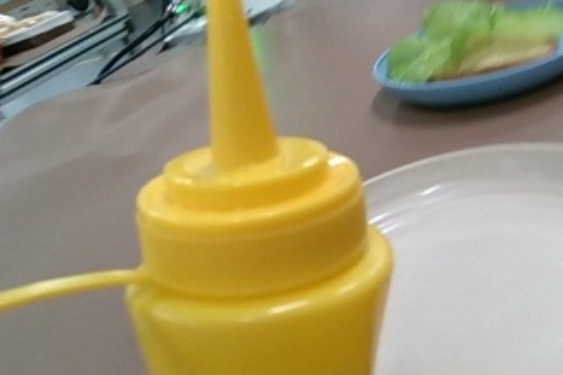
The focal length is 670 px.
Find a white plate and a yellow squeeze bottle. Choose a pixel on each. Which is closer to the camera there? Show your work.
White plate: pixel (543, 253), depth ≈ 30.9 cm
Yellow squeeze bottle: pixel (258, 305), depth ≈ 8.7 cm
Depths: 8.7 < 30.9
Answer: yellow squeeze bottle
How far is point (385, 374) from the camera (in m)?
0.270
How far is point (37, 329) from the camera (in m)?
0.405
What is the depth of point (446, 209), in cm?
36.3
